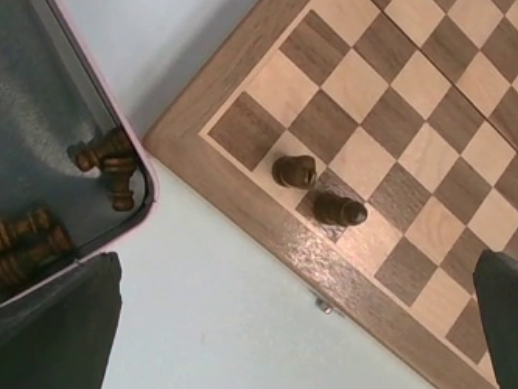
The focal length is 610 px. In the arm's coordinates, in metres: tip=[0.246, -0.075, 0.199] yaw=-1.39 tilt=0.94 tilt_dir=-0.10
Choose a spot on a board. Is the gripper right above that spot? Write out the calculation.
Board: at (456, 70)
Going straight down, the gripper lands at: (177, 217)
Error right in the picture ≈ 0.159 m
Error up in the picture ≈ 0.084 m
Picture right, in the arm's axes = (cos(yaw), sin(yaw)) = (cos(-1.39), sin(-1.39)) = (0.180, -0.984)
Picture up, in the arm's axes = (-sin(yaw), cos(yaw)) = (0.984, 0.180)
Move = error right × picture right + error up × picture up = 0.159 × (0.180, -0.984) + 0.084 × (0.984, 0.180) = (0.111, -0.141) m
New position = tip + move = (0.246, -0.075) + (0.111, -0.141) = (0.357, -0.216) m
Length of the move = √(0.111² + (-0.141)²) = 0.179 m
Lined up (within 0.02 m)? 0.179 ≥ 0.02, so no
